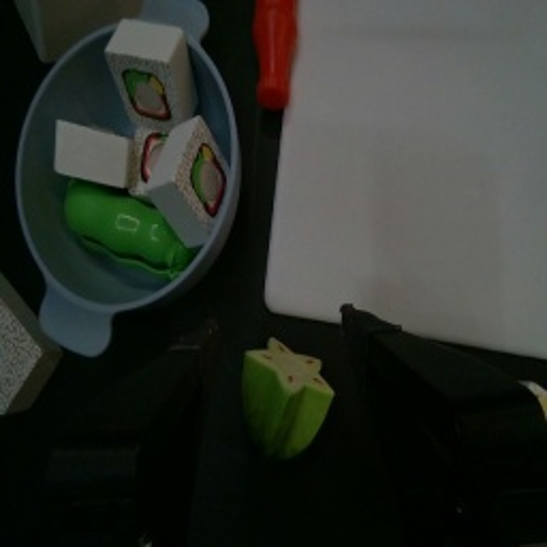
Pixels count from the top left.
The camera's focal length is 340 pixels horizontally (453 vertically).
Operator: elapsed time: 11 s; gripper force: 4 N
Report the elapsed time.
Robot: 11 s
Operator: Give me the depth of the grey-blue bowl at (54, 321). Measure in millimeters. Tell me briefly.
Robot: 205 mm from the camera.
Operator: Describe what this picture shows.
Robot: A gripper is positioned around a green star-shaped toy piece on a dark surface, near a bowl of toy food and a white board.
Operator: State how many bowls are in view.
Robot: There is one bowl.
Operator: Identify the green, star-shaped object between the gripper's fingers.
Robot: It looks like a toy piece of star fruit.
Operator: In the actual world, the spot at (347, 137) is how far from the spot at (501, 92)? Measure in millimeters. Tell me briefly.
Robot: approx 95 mm
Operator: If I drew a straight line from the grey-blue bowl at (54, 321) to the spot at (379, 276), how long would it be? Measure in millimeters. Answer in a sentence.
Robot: That's roughly 199 mm.
